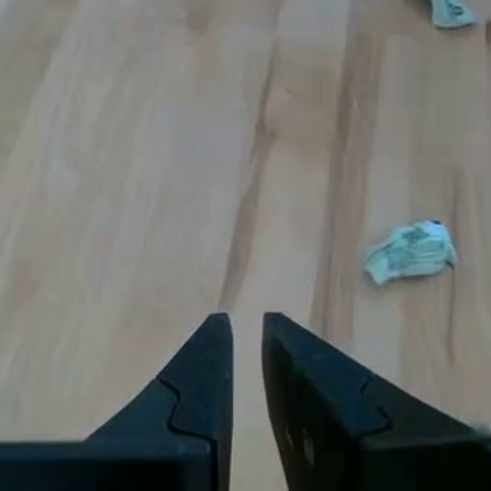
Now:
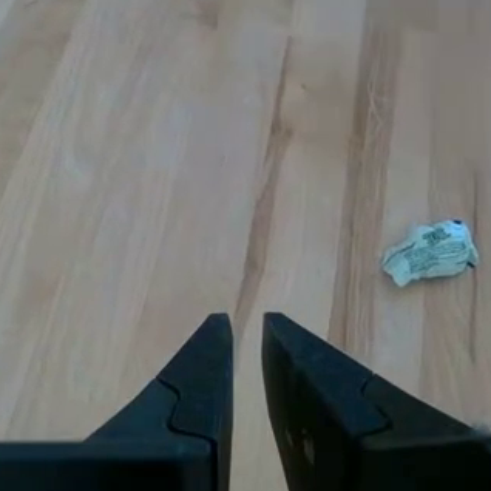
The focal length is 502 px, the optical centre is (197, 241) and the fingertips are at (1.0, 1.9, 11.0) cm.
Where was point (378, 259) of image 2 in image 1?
[358, 257]
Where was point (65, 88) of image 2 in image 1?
[55, 91]
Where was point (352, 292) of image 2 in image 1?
[333, 289]
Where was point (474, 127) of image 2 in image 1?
[454, 130]
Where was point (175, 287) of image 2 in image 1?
[159, 285]
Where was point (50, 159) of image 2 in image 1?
[38, 160]
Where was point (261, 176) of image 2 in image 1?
[246, 177]
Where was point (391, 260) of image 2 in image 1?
[371, 258]
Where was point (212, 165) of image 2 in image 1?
[197, 166]
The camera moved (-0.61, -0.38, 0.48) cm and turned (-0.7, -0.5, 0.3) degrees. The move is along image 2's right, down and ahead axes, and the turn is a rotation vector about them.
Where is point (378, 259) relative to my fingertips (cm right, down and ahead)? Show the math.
Same point in image 1: (358, 257)
Lens distortion: small
Corrected for the turn = (358, 257) rotated by (0.7, 0.5, -0.3) degrees = (363, 250)
Disparity in x = 363 - 378 = -15 px
Pixels from centre = 363 - 197 = 166 px
Depth = (focal length * move right - pixels from centre * move ahead) / disparity = (502 * (-0.61) - 166 * 0.48) / (-15) = (-306.22 - 79.68) / (-15) = -385.9 / (-15) = 25.7 cm
Right of the camera = (x - centre x) * depth / focal length = (378 - 197) * 25.7 / 502 = 9.3 cm
Down from the camera = (y - centre y) * depth / focal length = (259 - 241) * 25.7 / 502 = 0.9 cm
From the fingertips = (right, down, depth) - fingertips = (9.3, 0.9, 25.7) - (1.0, 1.9, 11.0) = (8.3, -1.0, 14.7) cm
Between the fingers? no
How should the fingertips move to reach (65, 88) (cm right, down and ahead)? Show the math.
Same point in image 1: (55, 91)
Lens distortion: small
Corrected for the turn = (55, 91) rotated by (0.7, 0.5, -0.3) degrees = (58, 85)
Disparity in x = 58 - 65 = -7 px, too small to triangulate
Depth: about 31.1 cm
Right of the camera = (x - centre x) * depth / focal length = (65 - 197) * 31.1 / 502 = -8.2 cm
Down from the camera = (y - centre y) * depth / focal length = (88 - 241) * 31.1 / 502 = -9.5 cm
From the fingertips = (right, down, depth) - fingertips = (-8.2, -9.5, 31.1) - (1.0, 1.9, 11.0) = (-9.2, -11.4, 20.1) cm
Between the fingers? no
